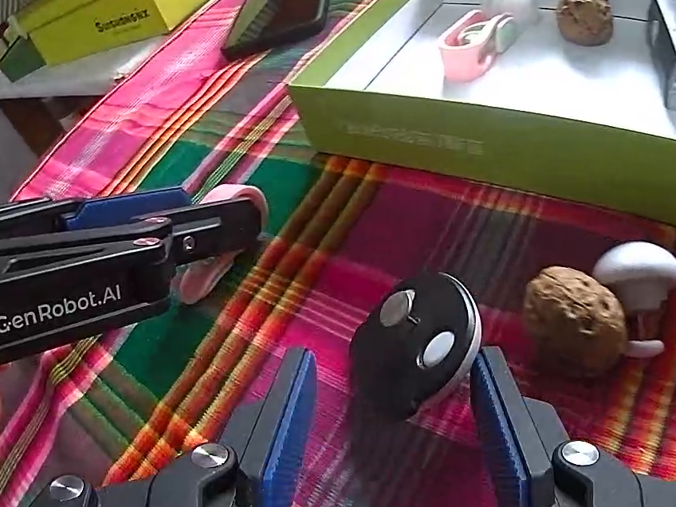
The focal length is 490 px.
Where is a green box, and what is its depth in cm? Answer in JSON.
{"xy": [552, 150], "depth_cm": 14.7}
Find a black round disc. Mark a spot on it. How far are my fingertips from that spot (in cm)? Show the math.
Where the fingertips would meet: pixel (392, 374), depth: about 12.9 cm
Black round disc: pixel (416, 345), depth: about 11.8 cm
Ahead = object depth - fingertip depth = 11.8 - 12.9 = -1.1 cm
Right of the fingertips: about 0.6 cm
Down from the fingertips: about -1.1 cm
Straight-line distance = sqrt(ahead^2 + right^2 + down^2) = sqrt((-1.1)^2 + 0.6^2 + (-1.1)^2) = 1.7 cm
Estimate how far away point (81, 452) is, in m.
0.145
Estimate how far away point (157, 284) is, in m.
0.114
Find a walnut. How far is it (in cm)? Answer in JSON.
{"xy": [575, 321], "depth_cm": 10.9}
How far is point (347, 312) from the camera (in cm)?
15.8
